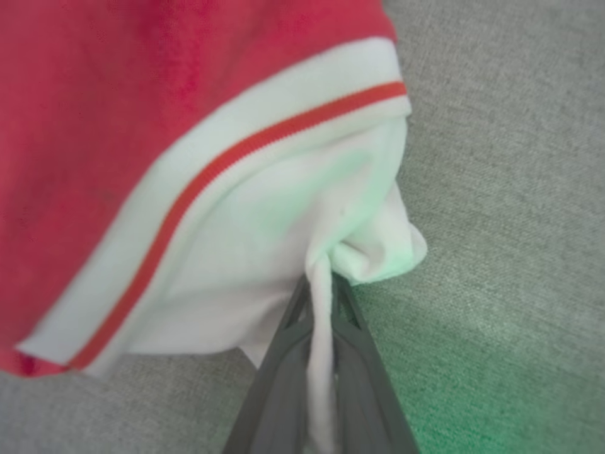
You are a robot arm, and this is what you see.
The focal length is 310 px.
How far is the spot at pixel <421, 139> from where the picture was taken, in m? About 0.113 metres
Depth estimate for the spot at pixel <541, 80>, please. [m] About 0.115 metres
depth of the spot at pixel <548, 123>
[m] About 0.111 metres
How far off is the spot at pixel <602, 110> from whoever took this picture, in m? About 0.112 metres
